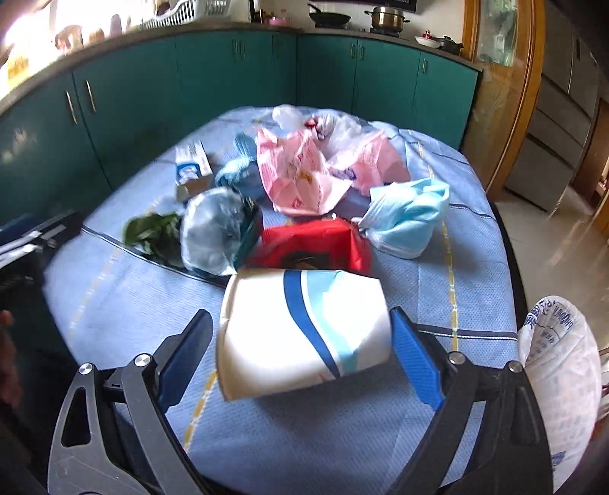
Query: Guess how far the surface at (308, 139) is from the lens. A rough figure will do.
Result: Roughly 25 cm.
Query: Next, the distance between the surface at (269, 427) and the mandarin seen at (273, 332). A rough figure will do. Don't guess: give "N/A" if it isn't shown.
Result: N/A
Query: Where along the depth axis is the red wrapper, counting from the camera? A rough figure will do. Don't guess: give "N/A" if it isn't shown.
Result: Roughly 15 cm.
